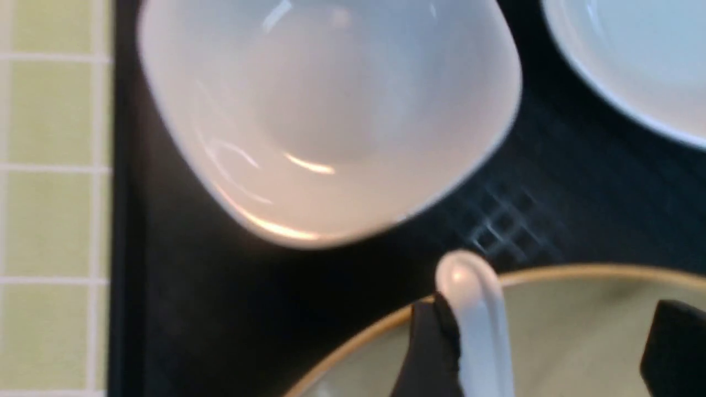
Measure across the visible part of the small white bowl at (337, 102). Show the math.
Physical span ≈ 13.2 cm
Edge pixels: (166, 124), (510, 124)
Span in the image = 510 − 166 = 344 px
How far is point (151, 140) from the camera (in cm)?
22.0
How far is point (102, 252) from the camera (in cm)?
22.1
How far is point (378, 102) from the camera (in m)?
0.213
